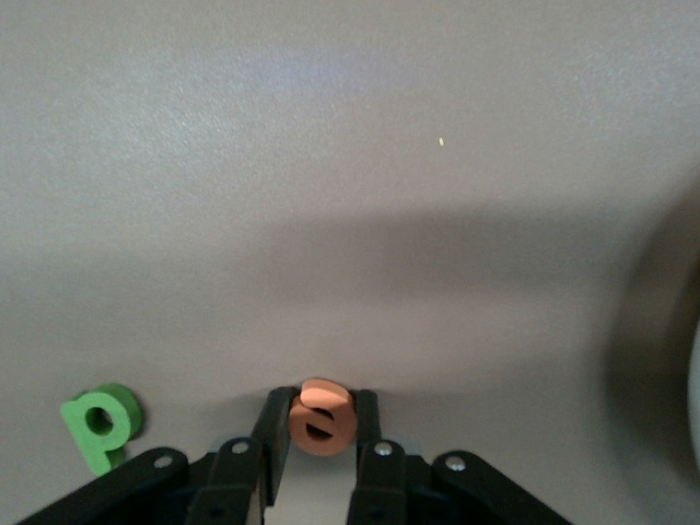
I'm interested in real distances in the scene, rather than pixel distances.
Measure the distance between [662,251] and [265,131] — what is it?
0.141 m

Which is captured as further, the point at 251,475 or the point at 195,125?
the point at 195,125

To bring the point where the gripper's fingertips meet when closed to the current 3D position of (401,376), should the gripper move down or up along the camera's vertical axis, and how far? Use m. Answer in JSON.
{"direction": "up", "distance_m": 0.018}

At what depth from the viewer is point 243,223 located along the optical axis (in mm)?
149

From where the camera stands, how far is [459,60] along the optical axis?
0.137 metres

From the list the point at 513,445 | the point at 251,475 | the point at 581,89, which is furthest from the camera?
the point at 513,445

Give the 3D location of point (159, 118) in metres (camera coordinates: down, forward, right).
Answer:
(-0.050, 0.145, -0.067)

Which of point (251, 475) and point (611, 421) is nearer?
point (251, 475)

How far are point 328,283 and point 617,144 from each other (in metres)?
0.108

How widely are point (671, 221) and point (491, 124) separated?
0.069 meters

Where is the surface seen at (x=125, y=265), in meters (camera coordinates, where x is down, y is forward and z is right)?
(0.000, 0.154, -0.083)

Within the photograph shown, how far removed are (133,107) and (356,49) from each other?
78mm

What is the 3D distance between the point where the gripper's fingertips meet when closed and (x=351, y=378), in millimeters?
21

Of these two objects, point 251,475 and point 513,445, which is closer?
point 251,475

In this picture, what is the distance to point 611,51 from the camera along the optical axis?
13.4 centimetres

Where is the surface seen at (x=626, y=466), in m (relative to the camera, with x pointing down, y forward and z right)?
(0.075, 0.156, 0.102)

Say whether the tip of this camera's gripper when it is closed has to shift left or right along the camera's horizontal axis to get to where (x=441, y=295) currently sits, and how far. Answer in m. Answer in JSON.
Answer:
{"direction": "right", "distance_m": 0.042}

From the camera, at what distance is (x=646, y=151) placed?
139 millimetres

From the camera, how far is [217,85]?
14.2 cm

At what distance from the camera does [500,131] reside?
0.460 ft

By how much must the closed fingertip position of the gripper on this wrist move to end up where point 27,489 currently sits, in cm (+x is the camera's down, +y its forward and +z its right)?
(3.3, 0.8, -12.2)

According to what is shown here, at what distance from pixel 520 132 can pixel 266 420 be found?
126 millimetres

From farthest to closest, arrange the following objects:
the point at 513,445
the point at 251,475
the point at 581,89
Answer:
the point at 513,445 > the point at 581,89 > the point at 251,475

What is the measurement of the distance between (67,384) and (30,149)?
0.292 ft

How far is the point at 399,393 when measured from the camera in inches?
6.19

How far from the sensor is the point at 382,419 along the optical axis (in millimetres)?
159

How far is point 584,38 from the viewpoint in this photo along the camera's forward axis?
13.4 cm
